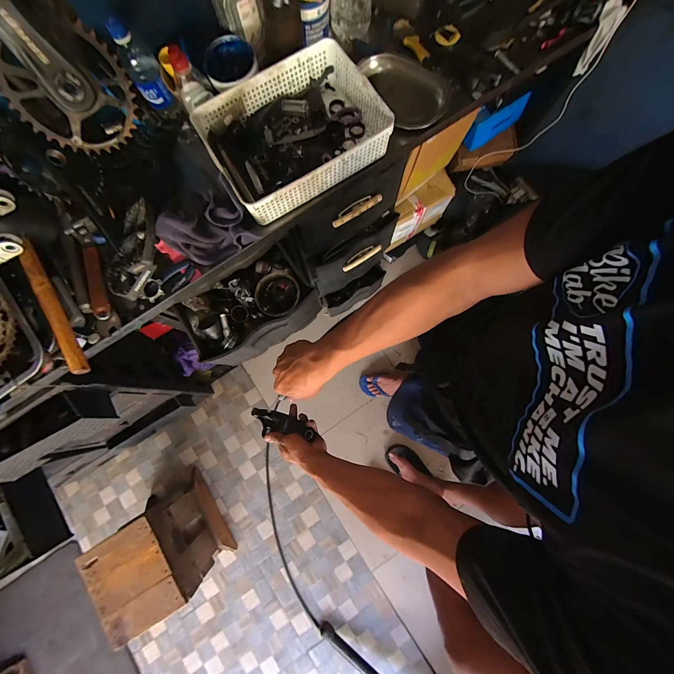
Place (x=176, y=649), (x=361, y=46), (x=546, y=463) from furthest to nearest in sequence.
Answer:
1. (x=176, y=649)
2. (x=361, y=46)
3. (x=546, y=463)

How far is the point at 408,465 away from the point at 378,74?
1262mm

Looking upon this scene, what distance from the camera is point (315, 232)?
2.503 ft

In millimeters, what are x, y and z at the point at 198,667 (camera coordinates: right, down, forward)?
(-584, 1390, 1232)

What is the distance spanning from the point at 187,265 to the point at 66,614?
5.432 feet

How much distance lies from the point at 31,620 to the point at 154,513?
0.912 m

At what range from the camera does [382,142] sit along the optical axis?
1.870 ft

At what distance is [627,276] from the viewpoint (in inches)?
7.79

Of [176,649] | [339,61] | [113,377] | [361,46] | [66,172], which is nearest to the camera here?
[66,172]

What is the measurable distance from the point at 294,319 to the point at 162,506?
3.188ft

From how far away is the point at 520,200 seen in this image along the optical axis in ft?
3.870

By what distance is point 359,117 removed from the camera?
63.2 cm

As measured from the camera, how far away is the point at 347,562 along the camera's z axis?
1.278 m

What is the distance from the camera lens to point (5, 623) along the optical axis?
4.186 ft

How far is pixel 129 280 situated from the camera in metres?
0.556

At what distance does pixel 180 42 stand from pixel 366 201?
1.565ft

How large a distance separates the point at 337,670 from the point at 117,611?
3.043 feet

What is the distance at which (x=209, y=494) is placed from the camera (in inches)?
52.01

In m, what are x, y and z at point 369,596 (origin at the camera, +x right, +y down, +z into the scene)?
(0.141, 1.109, 1.254)

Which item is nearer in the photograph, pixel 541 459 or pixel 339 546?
pixel 541 459

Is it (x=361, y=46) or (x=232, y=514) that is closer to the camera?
(x=361, y=46)

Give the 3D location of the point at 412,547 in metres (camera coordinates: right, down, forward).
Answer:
(0.090, 0.253, 0.352)

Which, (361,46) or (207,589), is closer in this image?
(361,46)
